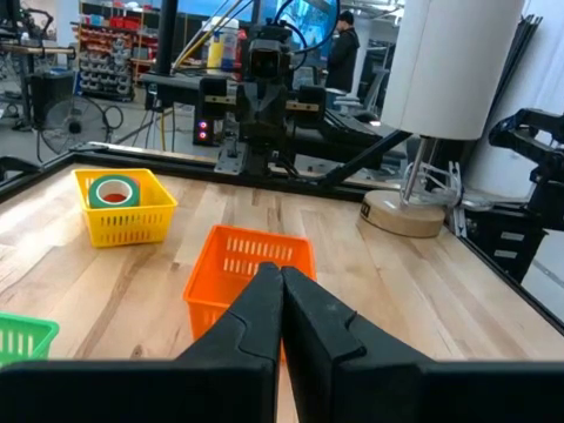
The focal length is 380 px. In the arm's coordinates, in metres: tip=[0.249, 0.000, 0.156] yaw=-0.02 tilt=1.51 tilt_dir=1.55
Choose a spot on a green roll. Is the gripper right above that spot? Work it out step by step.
Green roll: pixel (114, 190)
Going straight down, the gripper lands: below the picture
Error right in the picture ≈ -0.167 m
Error up in the picture ≈ 0.371 m
Picture right, in the arm's axes = (cos(yaw), sin(yaw)) = (cos(-0.02), sin(-0.02)) = (1.000, -0.020)
Picture up, in the arm's axes = (-sin(yaw), cos(yaw)) = (0.020, 1.000)
Move = error right * picture right + error up * picture up = -0.167 * (1.000, -0.020) + 0.371 * (0.020, 1.000) = (-0.160, 0.374) m
Goal = tip + move = (0.249, 0.000) + (-0.160, 0.374) = (0.089, 0.374) m
Distance to move = sqrt((-0.160)^2 + 0.374^2) = 0.407 m
Lined up (within 0.02 m)? 0.407 >= 0.02, so no
